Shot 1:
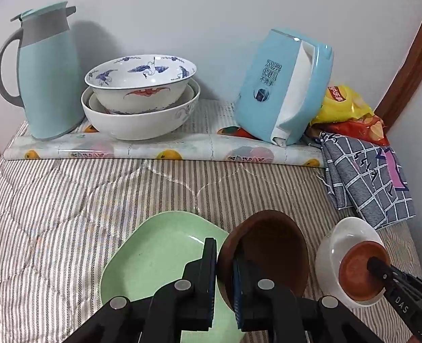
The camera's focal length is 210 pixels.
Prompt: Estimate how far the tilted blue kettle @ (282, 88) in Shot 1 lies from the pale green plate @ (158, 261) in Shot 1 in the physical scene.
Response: ~29.1 cm

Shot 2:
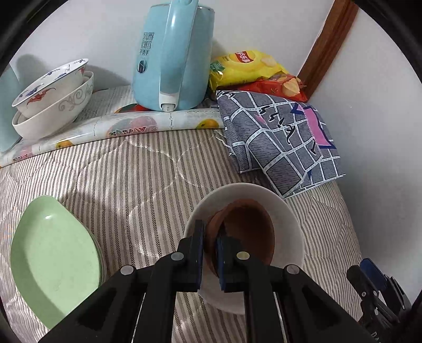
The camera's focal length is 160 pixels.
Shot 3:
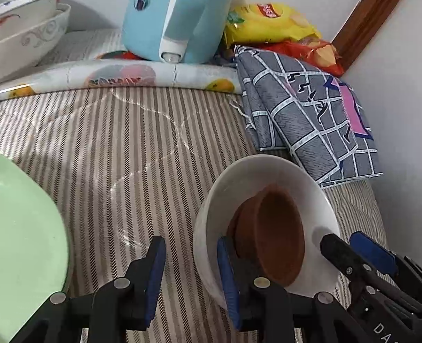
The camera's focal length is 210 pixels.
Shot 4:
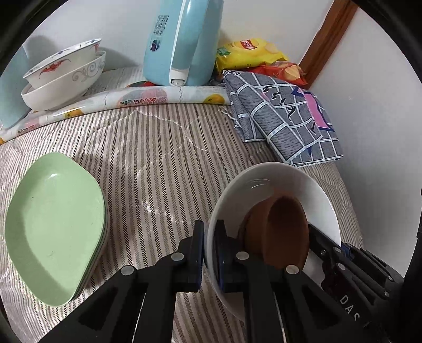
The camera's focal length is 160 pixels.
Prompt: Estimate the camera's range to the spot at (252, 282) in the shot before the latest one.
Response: 7.6 cm.

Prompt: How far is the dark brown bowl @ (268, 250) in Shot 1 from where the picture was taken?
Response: The depth is 12.5 cm.

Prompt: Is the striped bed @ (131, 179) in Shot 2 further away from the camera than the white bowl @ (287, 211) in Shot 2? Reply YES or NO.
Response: YES

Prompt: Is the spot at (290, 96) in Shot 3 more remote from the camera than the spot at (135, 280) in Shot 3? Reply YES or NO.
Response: YES

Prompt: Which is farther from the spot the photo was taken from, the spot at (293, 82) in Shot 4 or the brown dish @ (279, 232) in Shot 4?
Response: The spot at (293, 82) in Shot 4 is the farther one.

